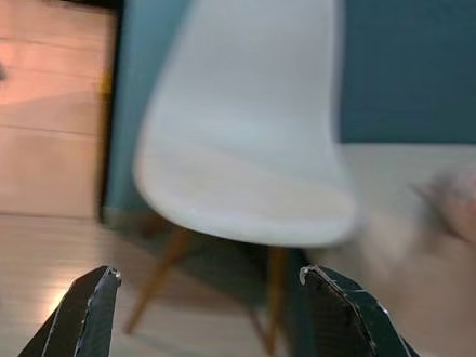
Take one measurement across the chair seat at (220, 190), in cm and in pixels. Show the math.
True size ≈ 41.4 cm
Endpoints: (137, 181), (356, 207)
Size in the image = √((356 - 137)² + (207 - 181)²) = 221 px
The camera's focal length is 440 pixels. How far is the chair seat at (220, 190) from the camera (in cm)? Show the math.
Depth = focal length × true size / size in the image = 440 × 41.4 / 221 = 82.4 cm
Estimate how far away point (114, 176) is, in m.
1.170
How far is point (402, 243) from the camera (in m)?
0.783
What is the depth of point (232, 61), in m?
0.903
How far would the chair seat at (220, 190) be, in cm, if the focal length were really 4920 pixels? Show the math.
Depth = focal length × true size / size in the image = 4920 × 41.4 / 221 = 921.7 cm
